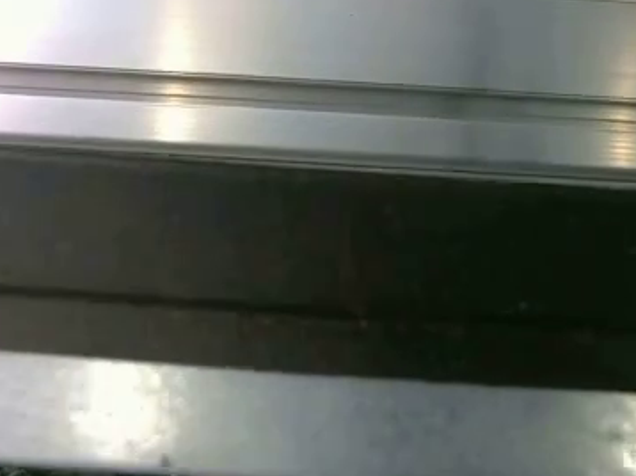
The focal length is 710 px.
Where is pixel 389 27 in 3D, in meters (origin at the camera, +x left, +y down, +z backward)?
(-0.023, -0.068, -0.221)

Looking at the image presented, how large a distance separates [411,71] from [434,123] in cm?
1.8

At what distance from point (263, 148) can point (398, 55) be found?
5.2 cm

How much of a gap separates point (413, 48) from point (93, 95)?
0.341 feet

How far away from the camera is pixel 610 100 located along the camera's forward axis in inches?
8.56

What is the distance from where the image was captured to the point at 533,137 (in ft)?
0.72

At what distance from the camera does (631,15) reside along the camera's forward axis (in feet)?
0.71

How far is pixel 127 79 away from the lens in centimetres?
22.7

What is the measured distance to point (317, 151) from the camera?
225 mm

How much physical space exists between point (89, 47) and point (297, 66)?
67 mm

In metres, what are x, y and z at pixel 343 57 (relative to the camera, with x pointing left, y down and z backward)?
(-0.008, -0.058, -0.222)

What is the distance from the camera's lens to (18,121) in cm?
22.8

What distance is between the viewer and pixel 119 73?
0.742ft

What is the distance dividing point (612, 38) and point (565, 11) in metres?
0.02

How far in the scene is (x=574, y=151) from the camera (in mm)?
220

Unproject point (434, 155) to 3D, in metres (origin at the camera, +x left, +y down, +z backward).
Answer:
(-0.037, -0.027, -0.223)

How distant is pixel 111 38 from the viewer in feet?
0.74

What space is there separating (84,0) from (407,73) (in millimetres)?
106
